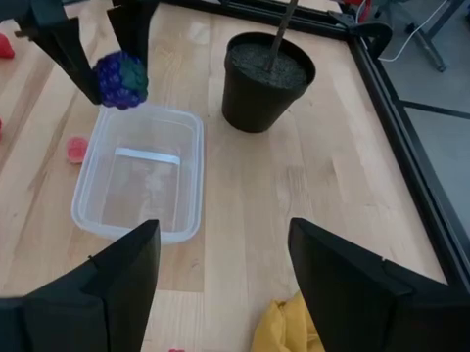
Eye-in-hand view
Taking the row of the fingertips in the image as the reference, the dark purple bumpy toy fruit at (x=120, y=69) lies above it.
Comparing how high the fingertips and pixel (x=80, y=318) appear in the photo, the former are higher.
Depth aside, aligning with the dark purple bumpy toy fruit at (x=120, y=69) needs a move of 7.1 cm left and 4.7 cm up.
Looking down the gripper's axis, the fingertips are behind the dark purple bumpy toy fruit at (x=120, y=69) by 18.1 cm.
